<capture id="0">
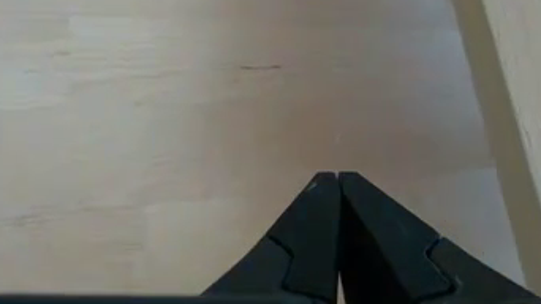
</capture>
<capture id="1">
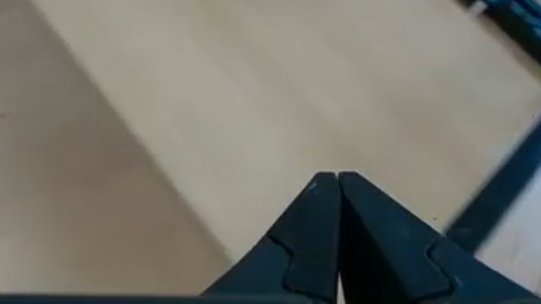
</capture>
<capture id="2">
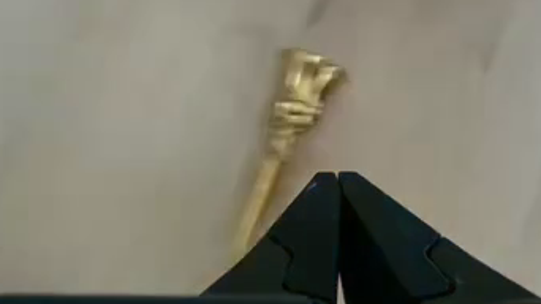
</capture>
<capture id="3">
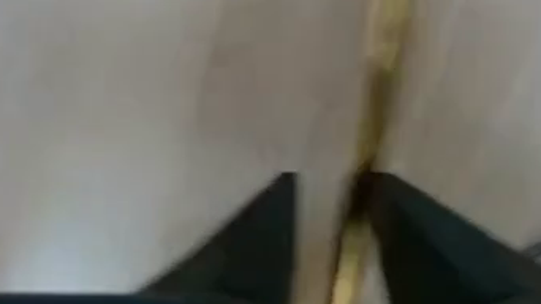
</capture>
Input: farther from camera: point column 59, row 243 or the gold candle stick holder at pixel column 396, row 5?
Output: point column 59, row 243
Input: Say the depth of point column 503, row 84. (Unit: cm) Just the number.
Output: 11.5
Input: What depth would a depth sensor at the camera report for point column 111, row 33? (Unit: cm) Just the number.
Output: 10.5
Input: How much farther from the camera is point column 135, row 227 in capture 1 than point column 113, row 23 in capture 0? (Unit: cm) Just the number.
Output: 5.1
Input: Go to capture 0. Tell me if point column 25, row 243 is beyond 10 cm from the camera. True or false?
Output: true
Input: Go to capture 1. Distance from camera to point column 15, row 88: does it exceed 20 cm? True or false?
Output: true
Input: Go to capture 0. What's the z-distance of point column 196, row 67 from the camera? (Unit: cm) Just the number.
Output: 26.1
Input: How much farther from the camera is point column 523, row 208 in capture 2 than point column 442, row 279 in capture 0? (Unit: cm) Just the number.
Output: 19.3
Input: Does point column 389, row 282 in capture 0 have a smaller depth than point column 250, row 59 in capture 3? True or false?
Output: true
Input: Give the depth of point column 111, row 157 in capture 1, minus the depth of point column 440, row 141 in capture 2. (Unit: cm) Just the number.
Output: 6.7
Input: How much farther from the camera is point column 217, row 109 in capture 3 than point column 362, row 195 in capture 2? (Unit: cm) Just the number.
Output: 2.2
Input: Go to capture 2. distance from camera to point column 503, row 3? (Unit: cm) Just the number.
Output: 25.4
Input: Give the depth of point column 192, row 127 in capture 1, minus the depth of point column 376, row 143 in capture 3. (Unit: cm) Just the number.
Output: 5.1
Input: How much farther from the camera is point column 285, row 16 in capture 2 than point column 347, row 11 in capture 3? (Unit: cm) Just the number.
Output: 13.3
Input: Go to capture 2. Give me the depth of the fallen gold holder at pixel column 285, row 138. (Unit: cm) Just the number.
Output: 23.8
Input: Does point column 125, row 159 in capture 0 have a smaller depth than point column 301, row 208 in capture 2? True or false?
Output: false
